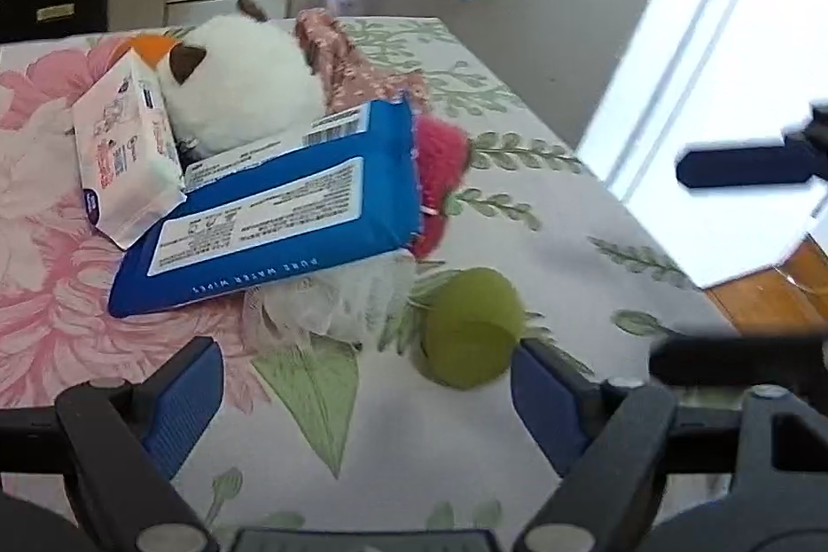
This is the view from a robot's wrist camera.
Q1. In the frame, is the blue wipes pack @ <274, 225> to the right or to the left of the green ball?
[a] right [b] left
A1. [b] left

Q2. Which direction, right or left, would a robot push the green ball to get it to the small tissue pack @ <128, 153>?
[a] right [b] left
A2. [b] left

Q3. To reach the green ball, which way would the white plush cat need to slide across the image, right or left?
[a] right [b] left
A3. [a] right

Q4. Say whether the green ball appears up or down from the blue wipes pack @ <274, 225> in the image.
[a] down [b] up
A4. [a] down

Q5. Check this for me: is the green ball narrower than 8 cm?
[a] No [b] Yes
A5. [b] Yes

